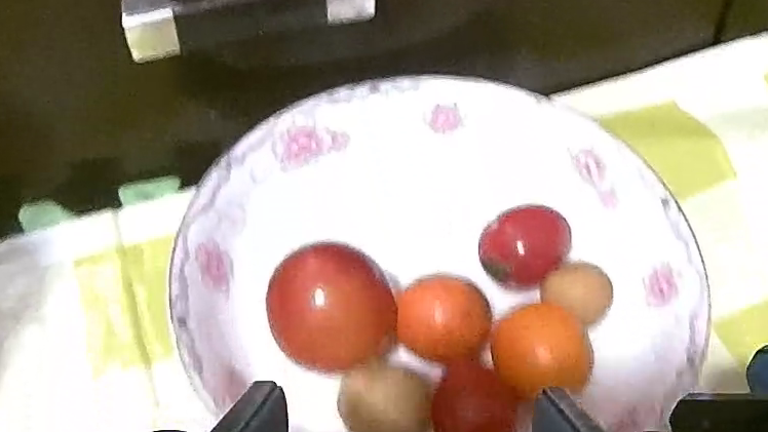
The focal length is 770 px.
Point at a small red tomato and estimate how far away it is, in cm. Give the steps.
Position in the image: (528, 242)
Endpoints: (492, 277), (556, 212)
Size in the image = √((556 - 492)² + (277 - 212)²) = 91 px
Real size ≈ 3.3 cm
Depth = focal length · real size / size in the image = 770 · 3.3 / 91 = 27.9 cm
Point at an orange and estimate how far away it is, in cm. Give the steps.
Position in the image: (539, 345)
Endpoints: (492, 357), (588, 341)
Size in the image = √((588 - 492)² + (357 - 341)²) = 97 px
Real size ≈ 3.2 cm
Depth = focal length · real size / size in the image = 770 · 3.2 / 97 = 25.4 cm
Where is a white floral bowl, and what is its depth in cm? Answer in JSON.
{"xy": [402, 168], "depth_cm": 31.4}
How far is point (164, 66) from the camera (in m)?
0.29
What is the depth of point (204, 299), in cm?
25.4
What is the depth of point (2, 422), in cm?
24.5
